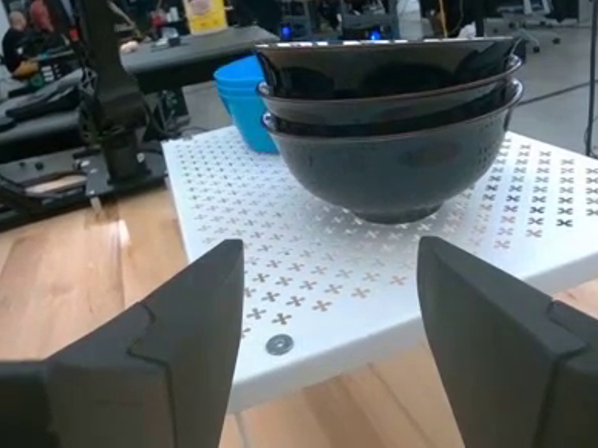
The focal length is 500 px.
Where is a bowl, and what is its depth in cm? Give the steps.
Location: (390, 176)
Endpoints: (293, 174), (498, 149)
Apparent span = √((498 − 293)² + (174 − 149)²) = 207 px
Real span ≈ 8.7 cm
Depth = focal length × real span / apparent span = 500 × 8.7 / 207 = 21.0 cm
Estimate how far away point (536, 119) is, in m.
3.01
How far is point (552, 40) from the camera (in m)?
4.64
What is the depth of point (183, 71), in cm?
106.9
